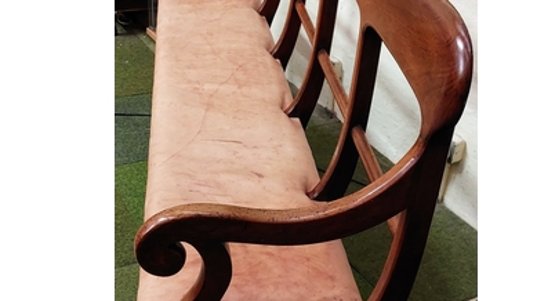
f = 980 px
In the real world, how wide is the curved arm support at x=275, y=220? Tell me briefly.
Around 0.07 m across.

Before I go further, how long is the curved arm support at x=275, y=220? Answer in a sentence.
I'd say 0.59 m.

